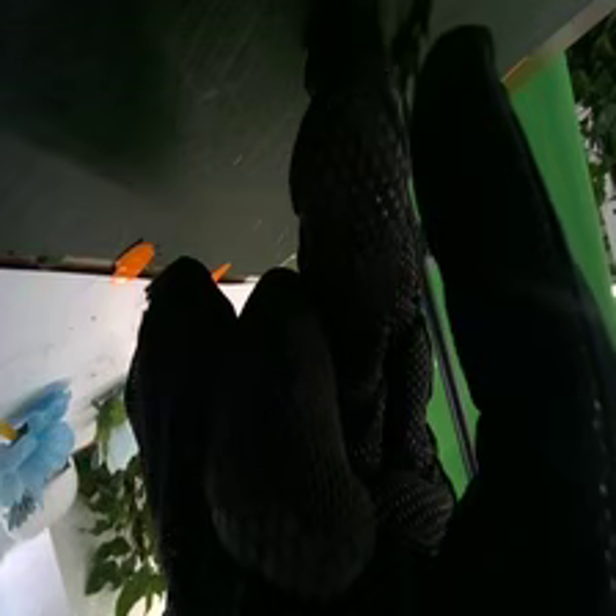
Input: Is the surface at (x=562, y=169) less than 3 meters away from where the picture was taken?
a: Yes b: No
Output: a
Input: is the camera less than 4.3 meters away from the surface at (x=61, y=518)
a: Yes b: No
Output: a
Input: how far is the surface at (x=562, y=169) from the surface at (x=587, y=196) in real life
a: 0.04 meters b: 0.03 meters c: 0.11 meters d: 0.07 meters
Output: c
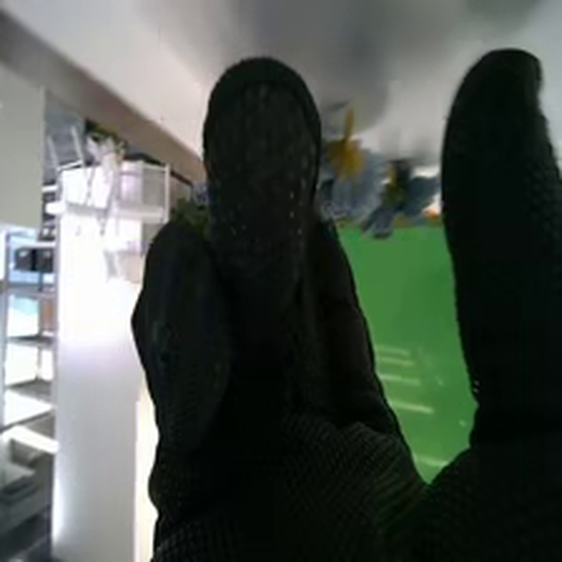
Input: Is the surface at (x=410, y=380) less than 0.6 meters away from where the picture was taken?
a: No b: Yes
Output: a
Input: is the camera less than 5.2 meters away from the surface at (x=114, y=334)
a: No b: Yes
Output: b
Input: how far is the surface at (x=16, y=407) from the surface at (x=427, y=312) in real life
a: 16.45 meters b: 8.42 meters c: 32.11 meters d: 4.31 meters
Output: d
